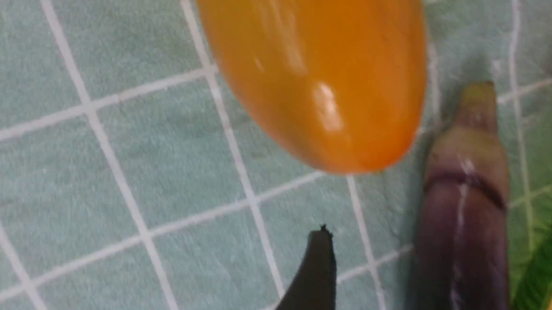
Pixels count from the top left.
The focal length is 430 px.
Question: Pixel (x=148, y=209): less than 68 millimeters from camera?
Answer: no

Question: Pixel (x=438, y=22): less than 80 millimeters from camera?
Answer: no

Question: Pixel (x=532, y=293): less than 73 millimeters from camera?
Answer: no

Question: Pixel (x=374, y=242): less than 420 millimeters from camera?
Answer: yes

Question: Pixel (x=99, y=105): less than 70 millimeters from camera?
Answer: no

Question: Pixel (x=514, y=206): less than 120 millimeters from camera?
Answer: no

